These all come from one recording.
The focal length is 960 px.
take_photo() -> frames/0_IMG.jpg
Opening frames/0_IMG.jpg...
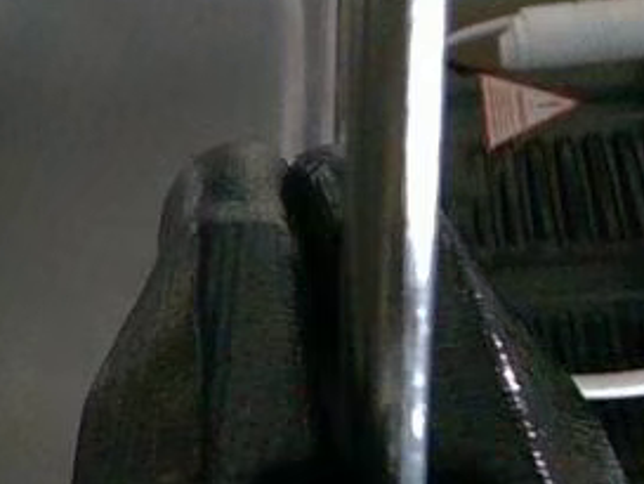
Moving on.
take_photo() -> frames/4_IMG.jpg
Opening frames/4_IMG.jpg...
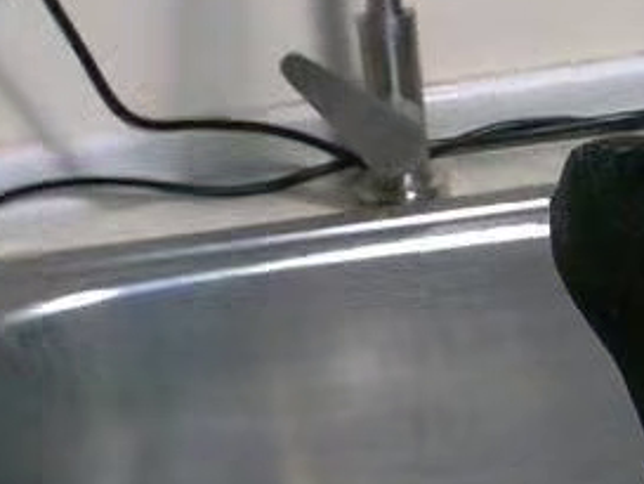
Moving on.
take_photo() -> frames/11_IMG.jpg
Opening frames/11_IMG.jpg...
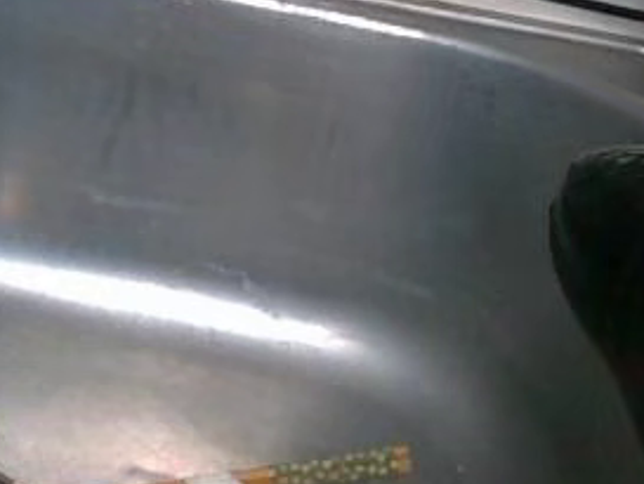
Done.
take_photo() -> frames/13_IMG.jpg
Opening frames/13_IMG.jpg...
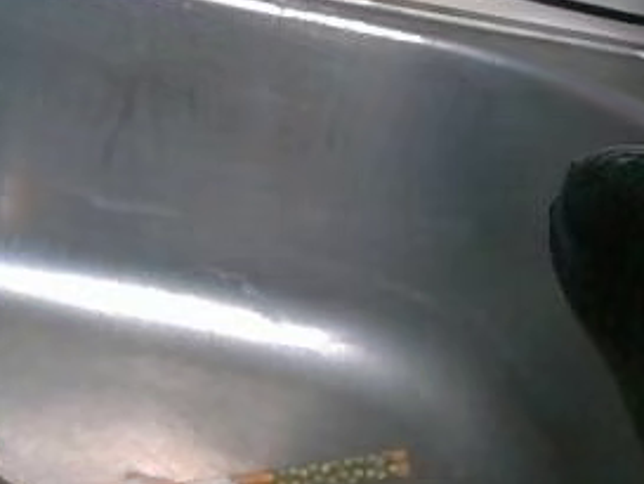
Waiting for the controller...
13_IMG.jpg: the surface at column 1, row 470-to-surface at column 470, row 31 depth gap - 2.7 in.
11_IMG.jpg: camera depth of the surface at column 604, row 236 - 3.7 in.
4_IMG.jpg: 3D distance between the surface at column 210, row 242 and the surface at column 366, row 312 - 3.1 in.
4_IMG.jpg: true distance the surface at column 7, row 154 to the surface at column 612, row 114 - 12.9 in.
